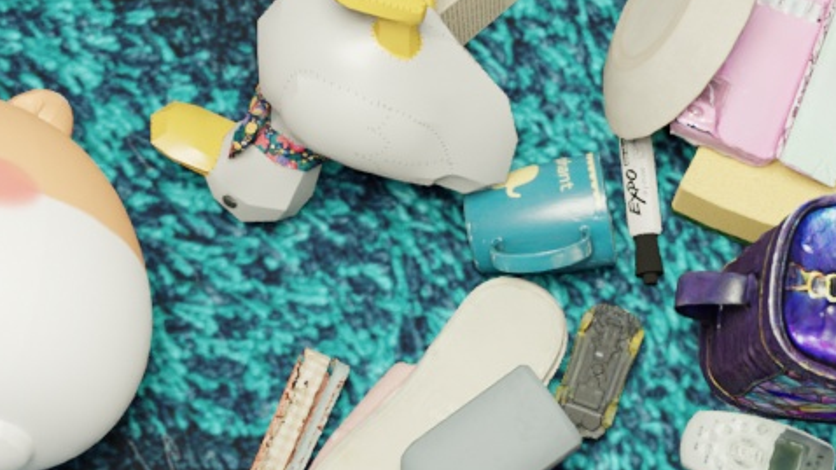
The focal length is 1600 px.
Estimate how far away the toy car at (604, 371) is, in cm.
119.2
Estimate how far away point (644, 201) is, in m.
1.204
